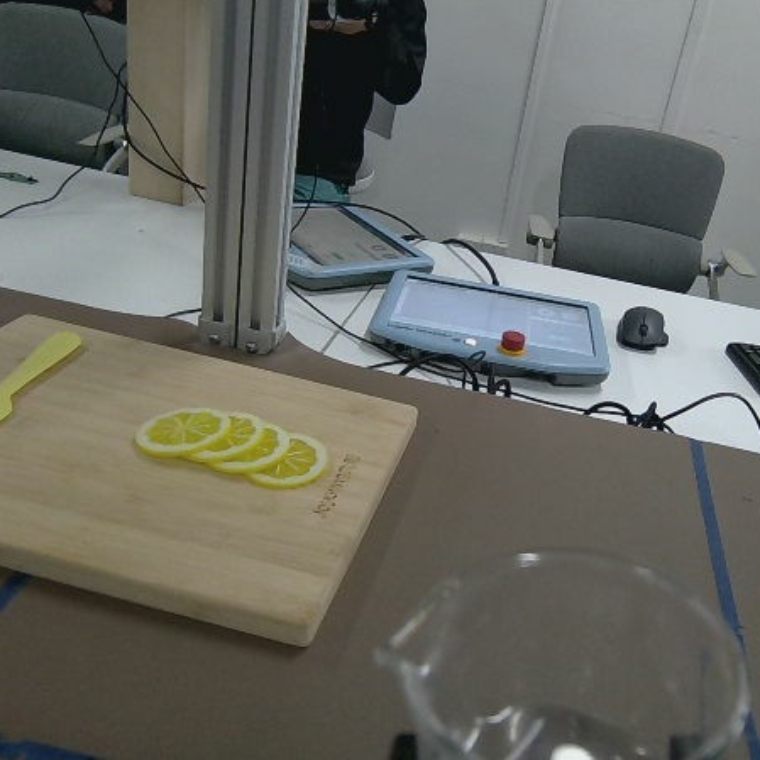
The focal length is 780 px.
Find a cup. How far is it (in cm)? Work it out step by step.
Pixel: (544, 654)
Edge pixels: (376, 655), (742, 655)
Span in pixels = 742 - 376 = 366 px
Actual span: about 20.9 cm
Depth = focal length * actual span / span in pixels = 780 * 20.9 / 366 = 44.5 cm
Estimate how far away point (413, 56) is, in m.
1.599
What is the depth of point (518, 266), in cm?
130.0
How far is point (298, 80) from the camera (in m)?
0.584
